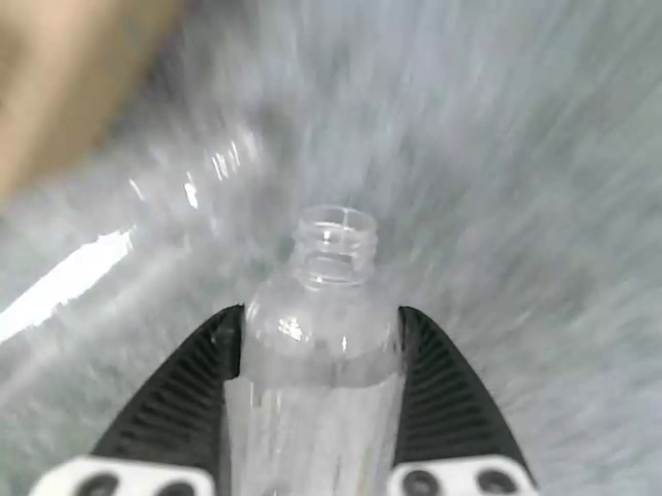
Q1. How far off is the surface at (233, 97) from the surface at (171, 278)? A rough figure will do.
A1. 3 inches.

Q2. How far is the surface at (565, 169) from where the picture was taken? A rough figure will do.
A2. 7 inches.

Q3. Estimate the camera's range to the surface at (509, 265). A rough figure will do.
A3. 7 inches.

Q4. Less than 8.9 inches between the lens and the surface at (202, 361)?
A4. Yes.

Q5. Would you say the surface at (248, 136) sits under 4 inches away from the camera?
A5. No.

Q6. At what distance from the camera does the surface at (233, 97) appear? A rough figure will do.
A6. 6 inches.

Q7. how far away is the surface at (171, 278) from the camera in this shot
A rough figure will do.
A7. 7 inches.

